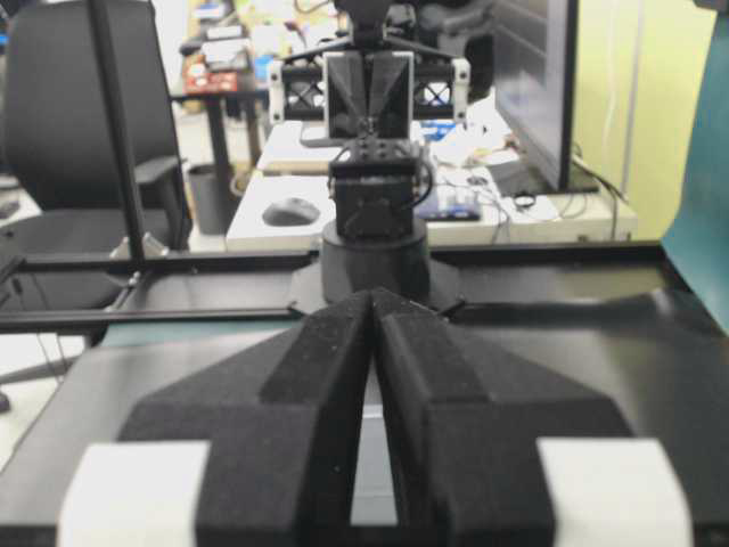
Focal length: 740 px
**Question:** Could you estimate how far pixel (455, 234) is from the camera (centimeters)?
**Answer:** 115.3cm.

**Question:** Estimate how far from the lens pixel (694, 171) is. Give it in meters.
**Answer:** 0.862m.

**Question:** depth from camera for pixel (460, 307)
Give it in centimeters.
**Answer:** 81.5cm.

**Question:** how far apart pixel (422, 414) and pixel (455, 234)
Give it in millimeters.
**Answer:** 1079mm.

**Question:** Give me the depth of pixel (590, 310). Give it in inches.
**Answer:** 31.5in.

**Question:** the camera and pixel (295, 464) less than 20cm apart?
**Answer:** Yes.

